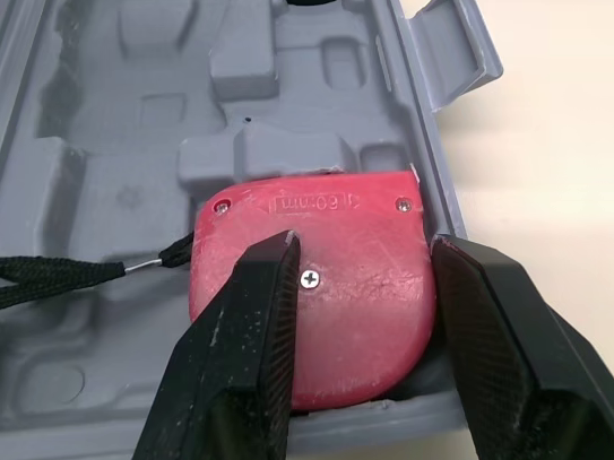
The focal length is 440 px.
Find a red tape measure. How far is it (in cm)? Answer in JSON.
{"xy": [333, 267], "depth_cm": 10.0}
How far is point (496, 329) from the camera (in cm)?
6.7
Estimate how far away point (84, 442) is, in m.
0.088
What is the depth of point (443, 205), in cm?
11.4
